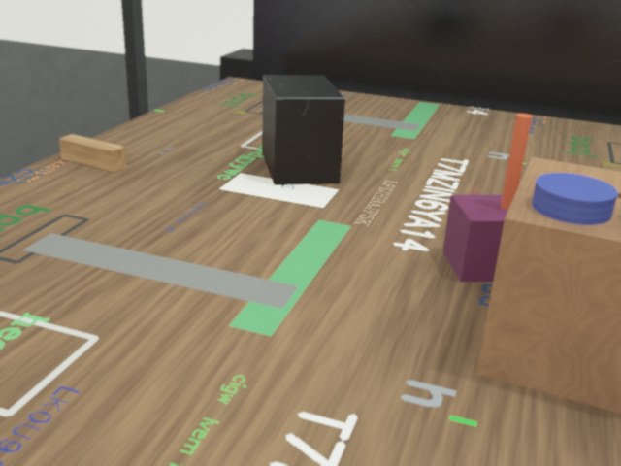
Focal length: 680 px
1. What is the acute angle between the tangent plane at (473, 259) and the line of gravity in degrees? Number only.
0
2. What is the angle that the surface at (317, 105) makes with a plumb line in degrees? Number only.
0
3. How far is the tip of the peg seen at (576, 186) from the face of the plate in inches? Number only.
0.4
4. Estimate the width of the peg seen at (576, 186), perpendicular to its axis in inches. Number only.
1.2
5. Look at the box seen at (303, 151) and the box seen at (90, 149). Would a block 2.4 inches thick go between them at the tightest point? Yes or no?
Yes
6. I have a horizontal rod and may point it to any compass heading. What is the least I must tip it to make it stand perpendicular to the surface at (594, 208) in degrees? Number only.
0
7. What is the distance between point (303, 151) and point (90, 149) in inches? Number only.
6.0
